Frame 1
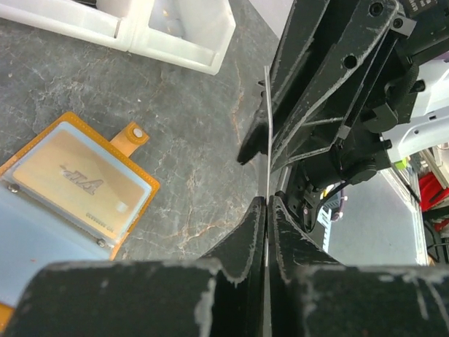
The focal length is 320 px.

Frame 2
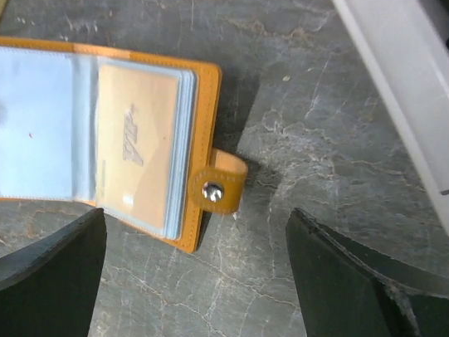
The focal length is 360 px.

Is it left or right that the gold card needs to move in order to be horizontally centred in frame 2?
right

